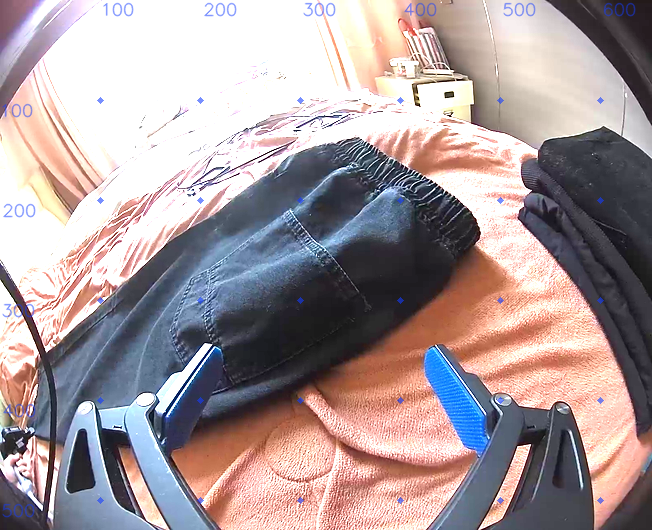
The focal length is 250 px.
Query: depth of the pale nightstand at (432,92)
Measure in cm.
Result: 94.7
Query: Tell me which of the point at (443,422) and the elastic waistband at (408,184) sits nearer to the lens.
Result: point at (443,422)
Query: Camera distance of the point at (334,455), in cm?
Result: 13.4
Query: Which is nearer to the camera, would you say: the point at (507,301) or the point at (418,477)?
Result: point at (418,477)
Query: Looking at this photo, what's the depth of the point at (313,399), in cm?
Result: 16.0
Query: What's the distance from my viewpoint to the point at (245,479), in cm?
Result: 13.2
